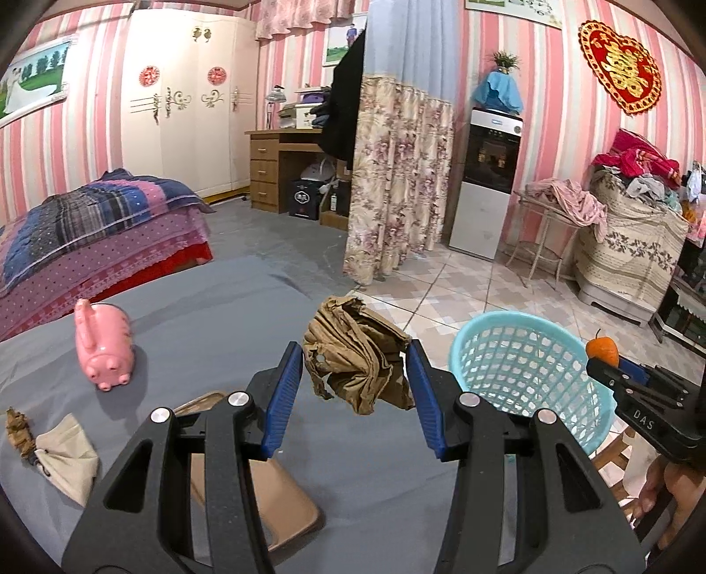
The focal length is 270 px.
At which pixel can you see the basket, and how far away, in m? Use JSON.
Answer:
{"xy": [525, 366], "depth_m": 0.374}

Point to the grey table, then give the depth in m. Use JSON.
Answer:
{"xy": [211, 326], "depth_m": 0.299}

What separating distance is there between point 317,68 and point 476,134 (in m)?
1.658

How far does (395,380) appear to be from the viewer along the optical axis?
4.40 inches

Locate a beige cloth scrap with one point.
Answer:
[65, 455]

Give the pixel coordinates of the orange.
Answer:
(602, 348)

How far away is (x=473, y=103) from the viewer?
1.564m

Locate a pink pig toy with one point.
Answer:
(103, 344)

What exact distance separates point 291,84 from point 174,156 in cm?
136.1

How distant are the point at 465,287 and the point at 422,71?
44.98 inches

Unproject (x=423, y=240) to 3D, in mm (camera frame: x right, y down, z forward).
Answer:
(425, -243, 1584)

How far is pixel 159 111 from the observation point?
1.594 meters

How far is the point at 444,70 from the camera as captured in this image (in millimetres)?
1081

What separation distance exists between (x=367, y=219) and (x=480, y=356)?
0.819 meters

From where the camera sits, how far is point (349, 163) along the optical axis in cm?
155.0

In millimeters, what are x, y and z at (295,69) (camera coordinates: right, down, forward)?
(-575, -2144, 2105)

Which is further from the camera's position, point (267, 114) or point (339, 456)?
point (267, 114)

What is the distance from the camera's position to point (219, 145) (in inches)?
91.22

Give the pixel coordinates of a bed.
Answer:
(88,230)

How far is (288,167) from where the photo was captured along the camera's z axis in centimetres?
211.5

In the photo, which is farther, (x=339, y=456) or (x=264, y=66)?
(x=264, y=66)

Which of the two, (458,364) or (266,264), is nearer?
(458,364)

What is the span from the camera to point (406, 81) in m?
0.888
